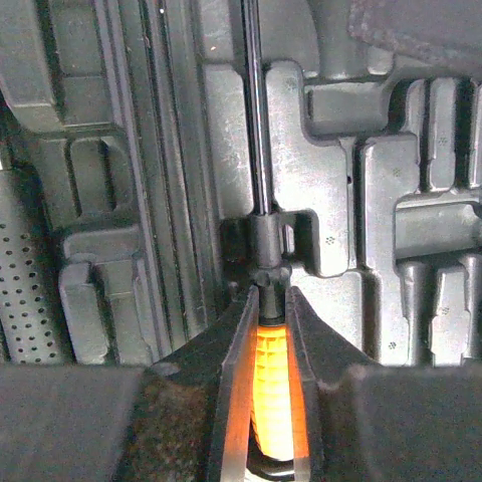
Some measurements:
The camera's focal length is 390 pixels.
Query: Would moving the screwdriver at column 10, row 223 a bit to the left, as the camera sees it, bring it sideways closer to the thin shaft at column 255, row 85?
Result: No
Query: Relative to the screwdriver at column 10, row 223, is the camera's pointing error a leftward one?
Result: No
Query: If you index the photo as a matrix with rows counted from the top, does the screwdriver at column 10, row 223 sit in a later row than the thin shaft at column 255, row 85?
Result: Yes
